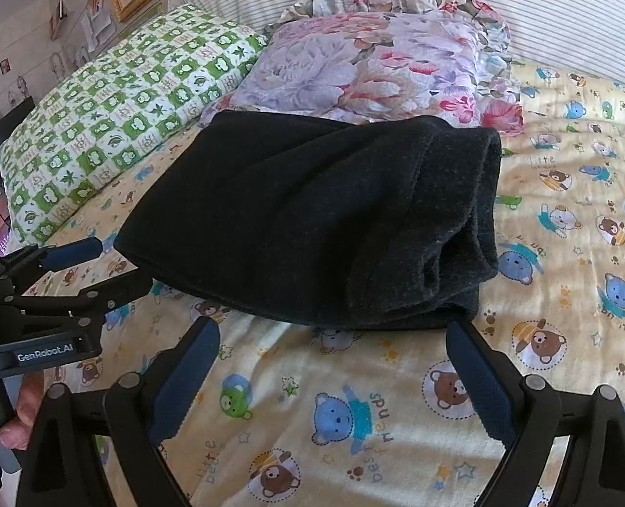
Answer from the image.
What's the distance from my viewpoint to pixel (362, 204)? approximately 149 mm
What's the distance from my viewpoint to pixel (292, 76)? approximately 360 mm
What's the distance from my viewpoint to pixel (208, 322)? approximately 106 mm
What's the distance from my viewpoint to pixel (578, 226)? approximately 150 mm
What's the distance from my viewpoint to pixel (419, 461)? approximately 99 mm
What's the distance from my viewpoint to pixel (398, 60)? approximately 288 mm
i need the depth for pixel (252, 201) approximately 181 mm
